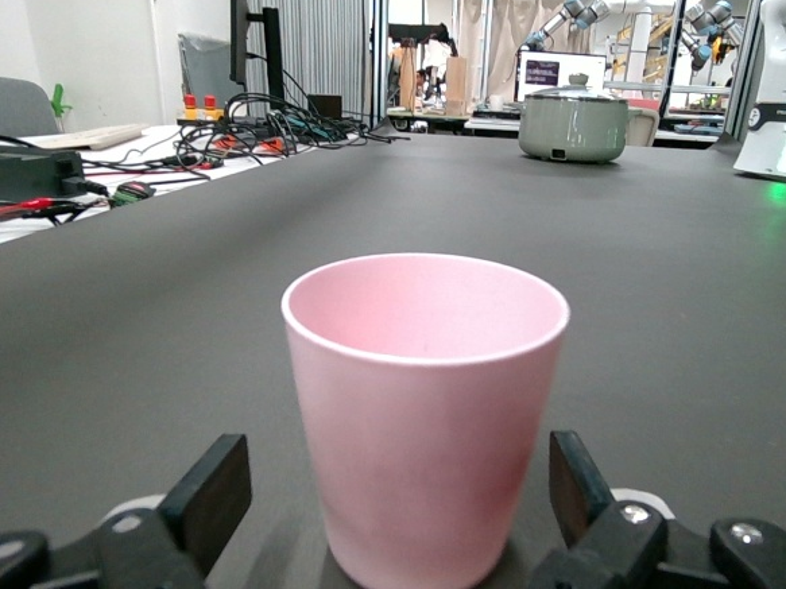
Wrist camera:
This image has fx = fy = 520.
Question: which way in the cam pic up or down so the jaws face the cup at column 402, row 454
Answer in a sentence.
Answer: In the gripper's camera frame, the direction toward the cup at column 402, row 454 is up.

